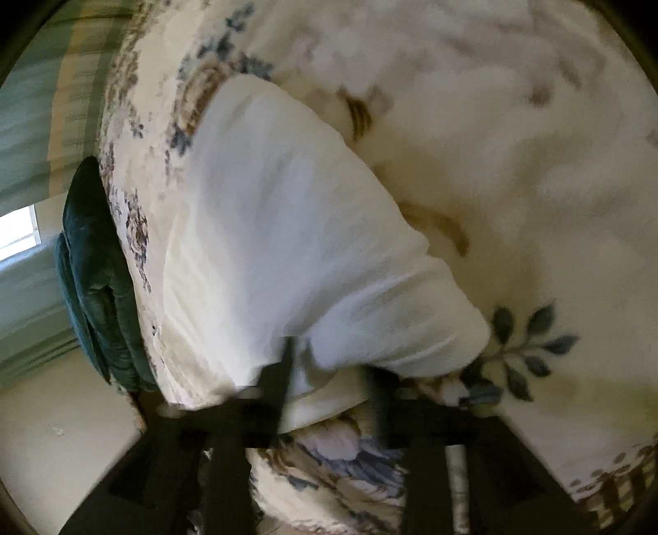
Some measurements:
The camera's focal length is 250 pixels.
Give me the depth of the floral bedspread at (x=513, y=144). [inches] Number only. 2.6
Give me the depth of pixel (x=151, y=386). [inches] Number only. 33.7
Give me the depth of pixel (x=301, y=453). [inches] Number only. 7.9
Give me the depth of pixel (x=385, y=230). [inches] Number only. 3.5
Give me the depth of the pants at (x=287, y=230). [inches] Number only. 4.5
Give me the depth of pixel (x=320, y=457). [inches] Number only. 7.3
